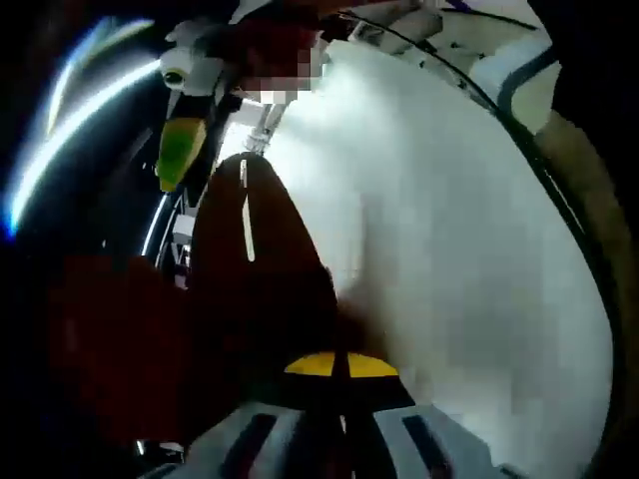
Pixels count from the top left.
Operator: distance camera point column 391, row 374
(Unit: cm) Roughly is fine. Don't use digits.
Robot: Eight centimetres.
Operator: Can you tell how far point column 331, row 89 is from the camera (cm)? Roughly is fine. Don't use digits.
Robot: Thirty-one centimetres.
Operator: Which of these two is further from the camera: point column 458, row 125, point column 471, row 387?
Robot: Point column 458, row 125.
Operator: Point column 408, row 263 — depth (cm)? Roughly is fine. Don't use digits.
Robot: Twelve centimetres.
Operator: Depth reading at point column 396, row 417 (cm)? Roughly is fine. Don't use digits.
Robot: Five centimetres.
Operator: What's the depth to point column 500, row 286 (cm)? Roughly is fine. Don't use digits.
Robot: Seven centimetres.
